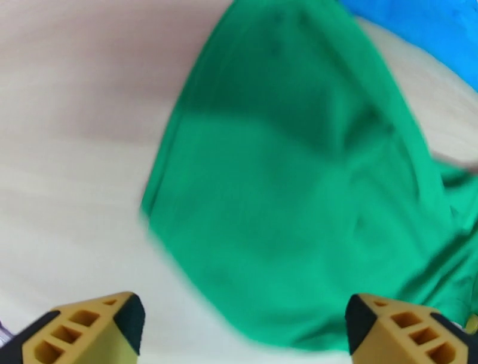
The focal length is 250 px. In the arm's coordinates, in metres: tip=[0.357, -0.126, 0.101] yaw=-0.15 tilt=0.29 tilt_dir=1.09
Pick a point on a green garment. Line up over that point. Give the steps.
Green garment: at (297, 194)
Spot straight below the gripper: (232, 228)
Gap right in the picture ≈ 0.048 m
Gap up in the picture ≈ 0.024 m
Picture right, in the arm's axes = (cos(yaw), sin(yaw)) = (cos(-0.15), sin(-0.15)) = (0.989, -0.149)
Picture up, in the arm's axes = (-sin(yaw), cos(yaw)) = (0.149, 0.989)
Move = gap right · picture right + gap up · picture up = 0.048 · (0.989, -0.149) + 0.024 · (0.149, 0.989) = (0.051, 0.017) m
New position = tip + move = (0.357, -0.126) + (0.051, 0.017) = (0.408, -0.109) m
Distance to move = √(0.051² + 0.017²) = 0.054 m
Lined up already (within 0.02 m)? 0.054 ≥ 0.02, so no
